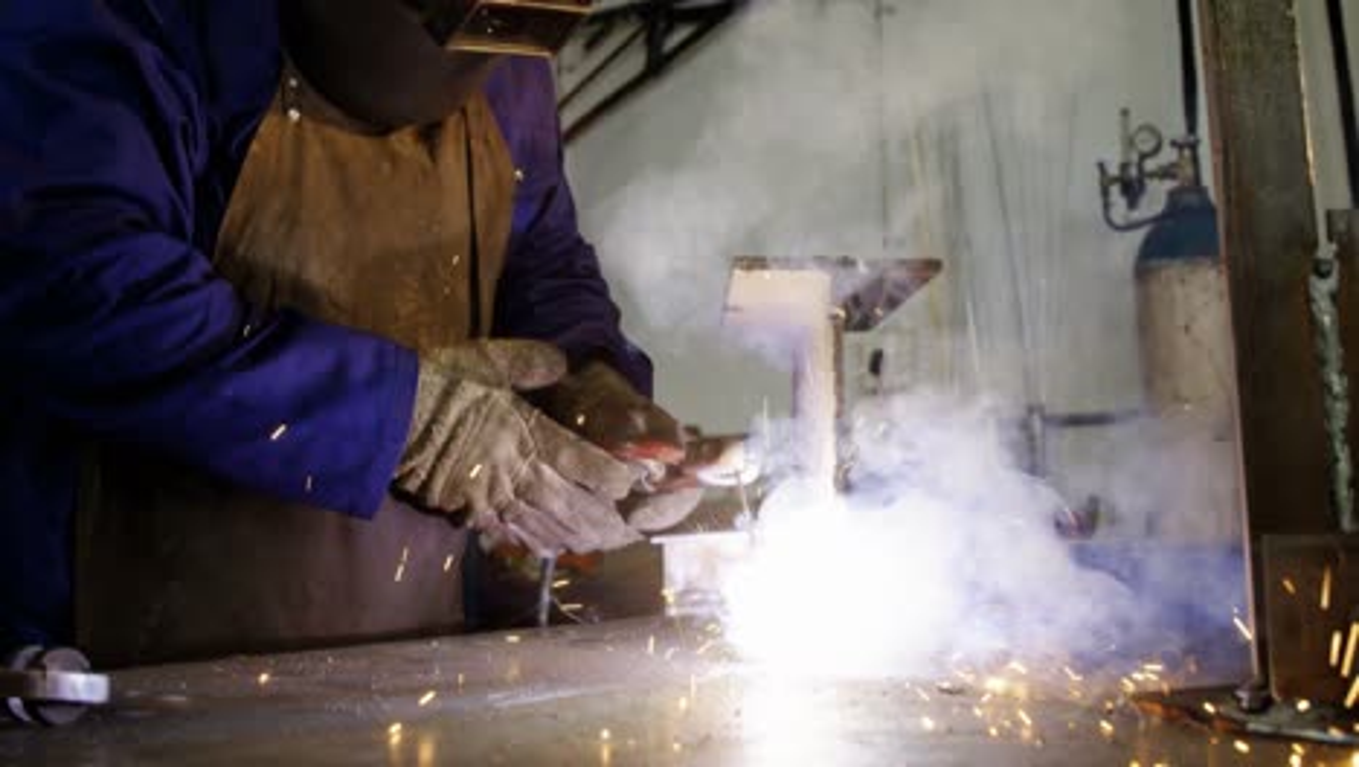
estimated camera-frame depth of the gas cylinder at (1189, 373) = 4.1 metres.
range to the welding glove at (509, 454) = 2.2 metres.
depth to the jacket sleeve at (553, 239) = 2.6 metres.
